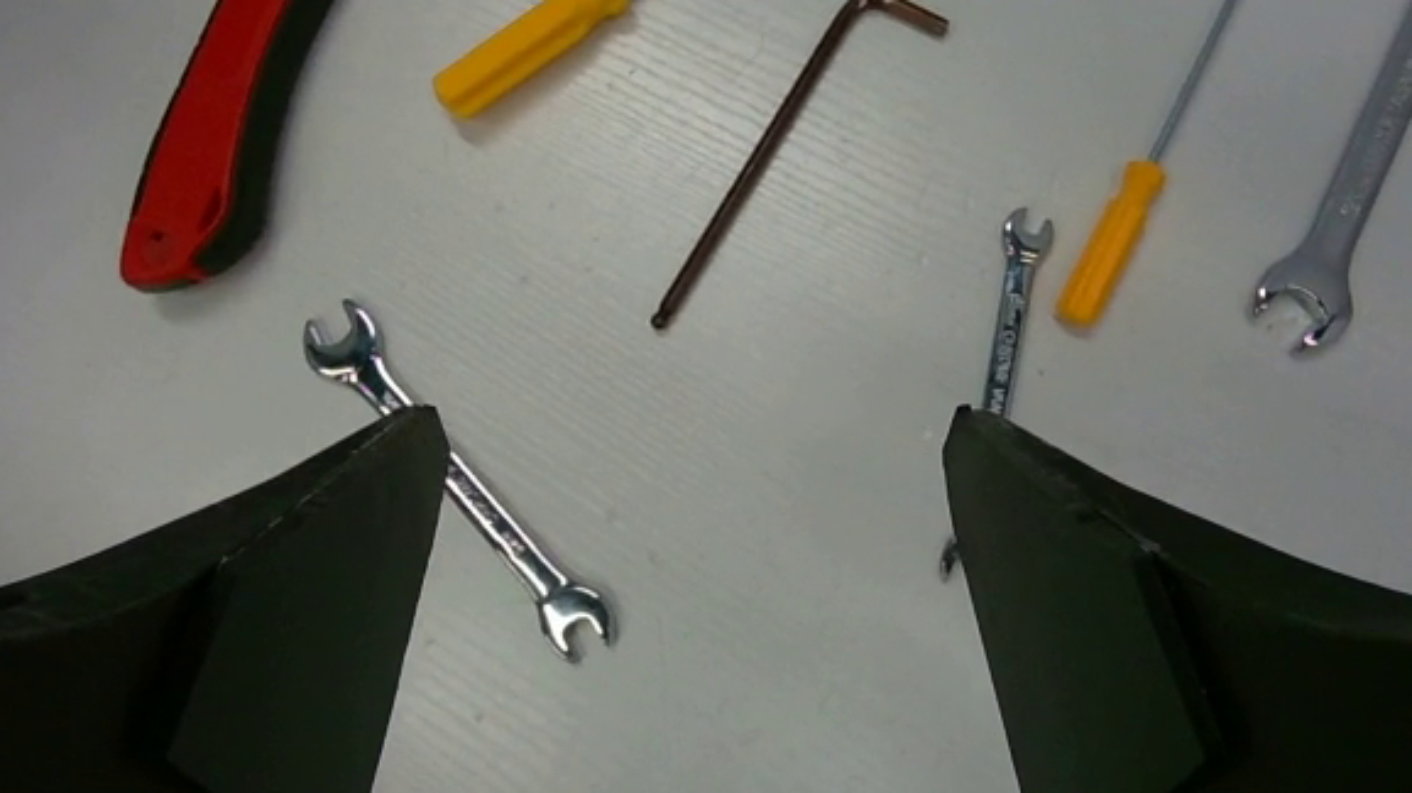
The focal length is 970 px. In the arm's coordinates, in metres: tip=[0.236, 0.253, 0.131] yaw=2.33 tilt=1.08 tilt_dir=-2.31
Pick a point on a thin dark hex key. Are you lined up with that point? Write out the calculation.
Thin dark hex key: at (869, 3)
Spot straight below the gripper: (761, 465)
Gap right in the image ≈ 0.037 m
Gap up in the image ≈ 0.140 m
Image right, in the arm's axes = (cos(yaw), sin(yaw)) = (cos(2.33), sin(2.33)) = (-0.688, 0.725)
Image up, in the arm's axes = (-sin(yaw), cos(yaw)) = (-0.725, -0.688)
Move = gap right × image right + gap up × image up = 0.037 × (-0.688, 0.725) + 0.140 × (-0.725, -0.688) = (-0.127, -0.069) m
New position = tip + move = (0.236, 0.253) + (-0.127, -0.069) = (0.109, 0.184) m
Distance to move = √((-0.127)² + (-0.069)²) = 0.145 m
Lined up (within 0.02 m)? 0.145 ≥ 0.02, so no
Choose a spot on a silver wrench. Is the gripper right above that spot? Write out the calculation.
Silver wrench: at (1315, 272)
Spot straight below the gripper: (761, 465)
Gap right in the image ≈ 0.152 m
Gap up in the image ≈ 0.050 m
Image right, in the arm's axes = (cos(yaw), sin(yaw)) = (cos(2.33), sin(2.33)) = (-0.688, 0.725)
Image up, in the arm's axes = (-sin(yaw), cos(yaw)) = (-0.725, -0.688)
Move = gap right × image right + gap up × image up = 0.152 × (-0.688, 0.725) + 0.050 × (-0.725, -0.688) = (-0.141, 0.076) m
New position = tip + move = (0.236, 0.253) + (-0.141, 0.076) = (0.095, 0.329) m
Distance to move = √((-0.141)² + 0.076²) = 0.160 m
Lined up (within 0.02 m)? 0.160 ≥ 0.02, so no
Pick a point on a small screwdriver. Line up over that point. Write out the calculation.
Small screwdriver: at (1085, 297)
Spot straight below the gripper: (761, 465)
Gap right in the image ≈ 0.090 m
Gap up in the image ≈ 0.044 m
Image right, in the arm's axes = (cos(yaw), sin(yaw)) = (cos(2.33), sin(2.33)) = (-0.688, 0.725)
Image up, in the arm's axes = (-sin(yaw), cos(yaw)) = (-0.725, -0.688)
Move = gap right × image right + gap up × image up = 0.090 × (-0.688, 0.725) + 0.044 × (-0.725, -0.688) = (-0.094, 0.035) m
New position = tip + move = (0.236, 0.253) + (-0.094, 0.035) = (0.142, 0.288) m
Distance to move = √((-0.094)² + 0.035²) = 0.100 m
Lined up already (within 0.02 m)? 0.100 ≥ 0.02, so no
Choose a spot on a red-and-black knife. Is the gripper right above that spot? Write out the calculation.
Red-and-black knife: at (199, 206)
Spot straight below the gripper: (761, 465)
Gap right in the image ≈ -0.170 m
Gap up in the image ≈ 0.079 m
Image right, in the arm's axes = (cos(yaw), sin(yaw)) = (cos(2.33), sin(2.33)) = (-0.688, 0.725)
Image up, in the arm's axes = (-sin(yaw), cos(yaw)) = (-0.725, -0.688)
Move = gap right × image right + gap up × image up = -0.170 × (-0.688, 0.725) + 0.079 × (-0.725, -0.688) = (0.060, -0.178) m
New position = tip + move = (0.236, 0.253) + (0.060, -0.178) = (0.296, 0.075) m
Distance to move = √(0.060² + (-0.178)²) = 0.188 m
Lined up (within 0.02 m)? 0.188 ≥ 0.02, so no
